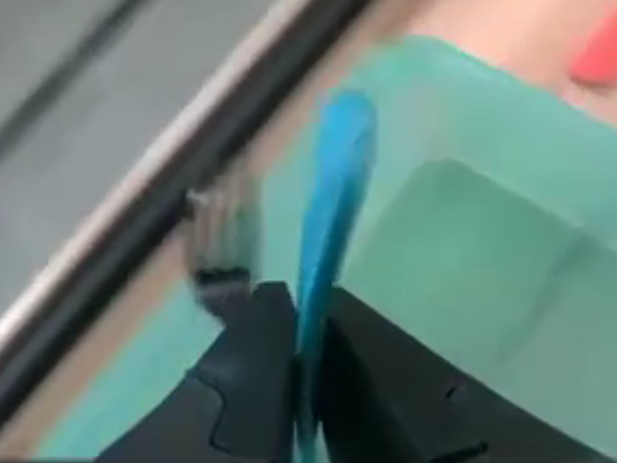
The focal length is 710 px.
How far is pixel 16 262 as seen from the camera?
144.0 centimetres

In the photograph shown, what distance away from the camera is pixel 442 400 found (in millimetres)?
72

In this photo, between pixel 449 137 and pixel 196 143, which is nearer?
pixel 449 137

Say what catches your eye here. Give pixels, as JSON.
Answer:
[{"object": "teal-handled fork", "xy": [337, 196]}]

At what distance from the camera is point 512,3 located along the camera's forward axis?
0.995 feet

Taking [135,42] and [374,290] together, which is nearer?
[374,290]

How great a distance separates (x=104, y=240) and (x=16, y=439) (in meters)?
0.09

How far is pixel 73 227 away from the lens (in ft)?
4.67

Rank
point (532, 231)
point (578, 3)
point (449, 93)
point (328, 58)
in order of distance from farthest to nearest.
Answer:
point (328, 58)
point (578, 3)
point (532, 231)
point (449, 93)

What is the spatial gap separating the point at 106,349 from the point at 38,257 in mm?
1219

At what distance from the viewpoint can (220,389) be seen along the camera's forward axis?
0.07 metres

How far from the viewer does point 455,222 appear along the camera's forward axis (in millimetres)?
274

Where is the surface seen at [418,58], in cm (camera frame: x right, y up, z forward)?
(3.5, 5.6, 23.0)

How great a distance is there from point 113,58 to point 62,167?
0.28 metres

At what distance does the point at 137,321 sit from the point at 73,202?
1225mm

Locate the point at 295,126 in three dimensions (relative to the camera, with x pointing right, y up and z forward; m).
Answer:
(-0.007, 0.047, 0.314)

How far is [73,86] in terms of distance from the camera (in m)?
1.56

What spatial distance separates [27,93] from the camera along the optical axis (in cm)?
160.2
